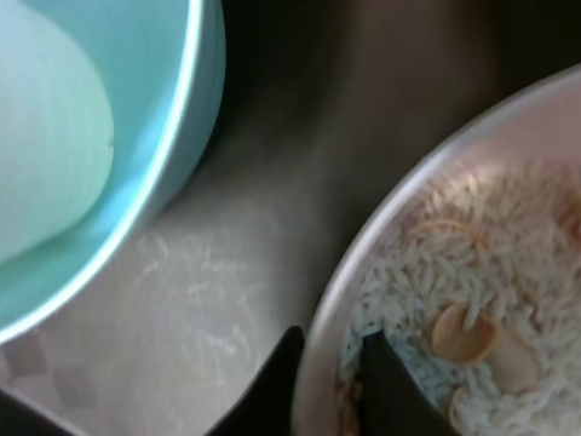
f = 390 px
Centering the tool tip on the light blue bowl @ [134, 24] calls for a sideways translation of 4.8cm left.
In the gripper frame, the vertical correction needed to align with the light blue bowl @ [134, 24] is 7.4cm up.
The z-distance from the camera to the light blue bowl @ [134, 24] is 9.9cm.
